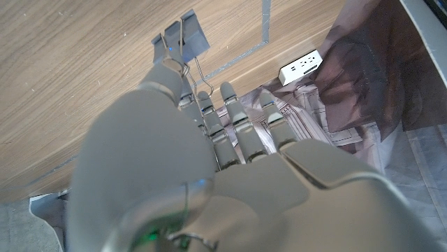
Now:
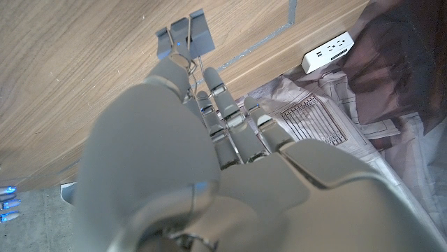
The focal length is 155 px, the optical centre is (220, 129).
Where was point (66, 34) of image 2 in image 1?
[45, 48]
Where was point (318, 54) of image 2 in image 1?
[292, 68]
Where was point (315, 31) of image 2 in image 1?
[288, 48]
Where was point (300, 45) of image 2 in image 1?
[276, 60]
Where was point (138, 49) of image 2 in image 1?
[120, 62]
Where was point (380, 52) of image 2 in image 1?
[345, 69]
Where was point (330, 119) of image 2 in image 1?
[304, 127]
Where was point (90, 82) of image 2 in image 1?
[68, 93]
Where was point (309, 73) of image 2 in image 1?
[285, 85]
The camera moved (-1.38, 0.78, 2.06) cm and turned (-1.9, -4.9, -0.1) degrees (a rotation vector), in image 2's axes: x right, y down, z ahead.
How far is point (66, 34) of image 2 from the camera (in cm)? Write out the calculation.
Match in image 1: (45, 48)
Lens distortion: small, but non-square pixels can throw off triangulation
Depth ≈ 22.0 cm
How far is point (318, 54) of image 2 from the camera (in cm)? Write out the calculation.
Match in image 1: (292, 68)
Lens distortion: small, but non-square pixels can throw off triangulation
Depth ≈ 53.1 cm
